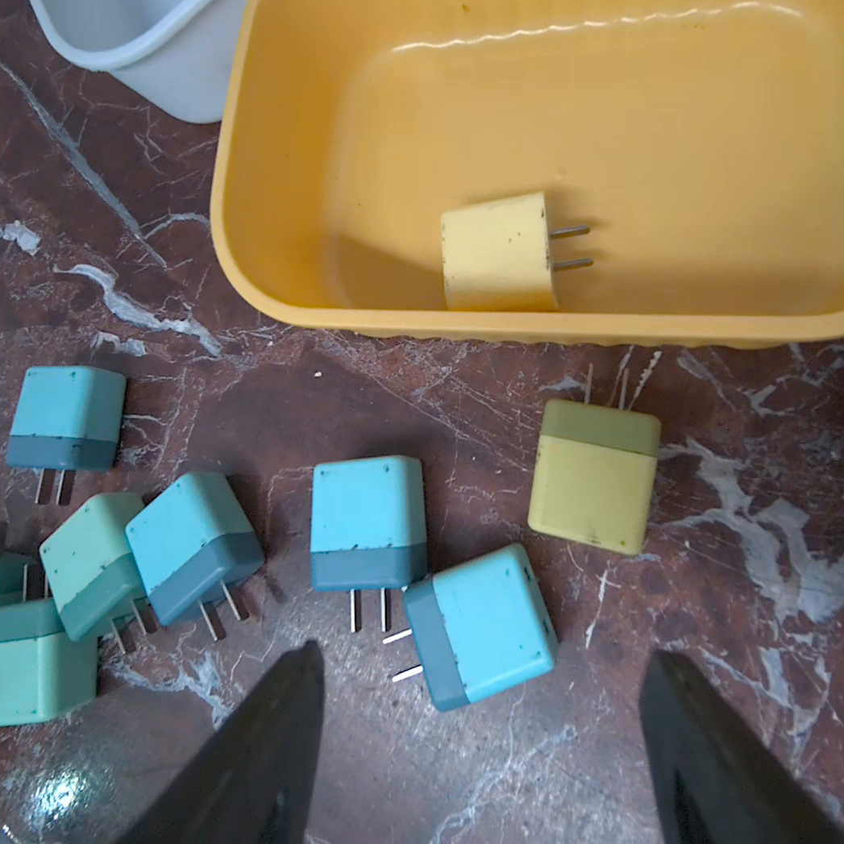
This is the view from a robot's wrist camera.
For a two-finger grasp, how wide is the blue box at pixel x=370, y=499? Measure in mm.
44 mm
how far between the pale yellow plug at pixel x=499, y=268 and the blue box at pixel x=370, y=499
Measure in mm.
96 mm
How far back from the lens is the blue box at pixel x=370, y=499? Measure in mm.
209 mm
